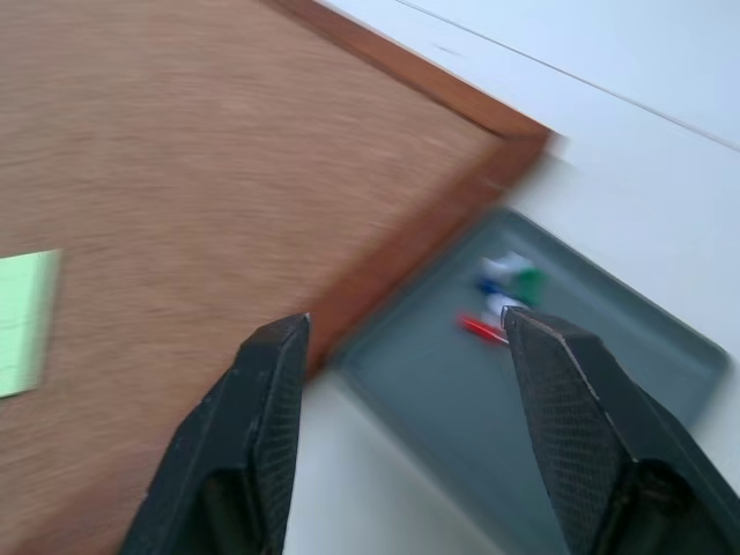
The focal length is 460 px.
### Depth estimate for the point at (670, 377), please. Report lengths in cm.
It's roughly 15.2 cm from the lens.

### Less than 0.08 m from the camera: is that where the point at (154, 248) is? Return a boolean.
false

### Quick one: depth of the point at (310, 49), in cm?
22.2 cm or so.

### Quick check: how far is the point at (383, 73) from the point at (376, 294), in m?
Looks like 0.120 m.

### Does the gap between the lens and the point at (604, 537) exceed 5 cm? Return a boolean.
true

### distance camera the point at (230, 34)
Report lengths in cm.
That's 22.8 cm.

